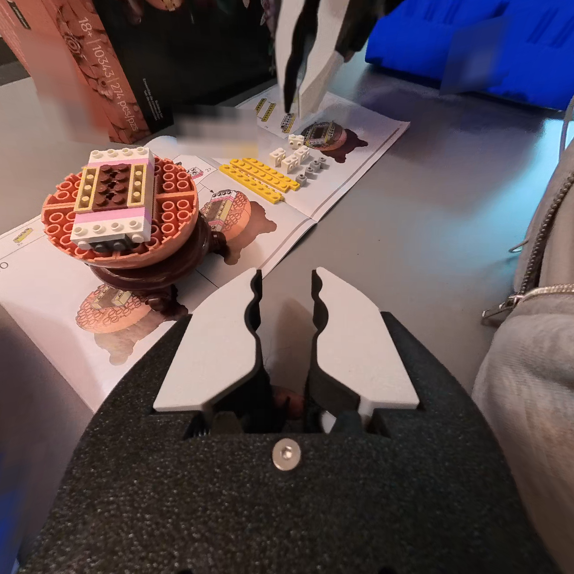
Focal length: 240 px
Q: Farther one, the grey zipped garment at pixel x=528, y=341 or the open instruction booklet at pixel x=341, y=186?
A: the open instruction booklet
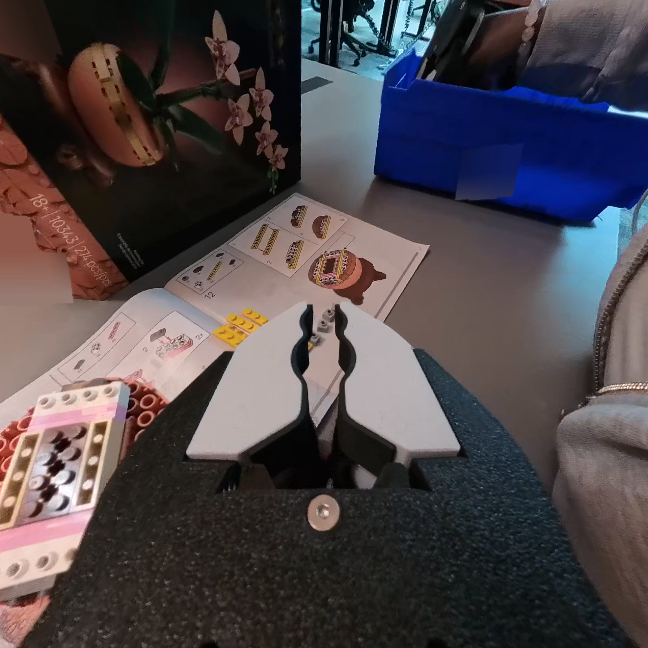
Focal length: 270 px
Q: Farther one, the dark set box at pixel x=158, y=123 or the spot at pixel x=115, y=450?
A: the dark set box at pixel x=158, y=123
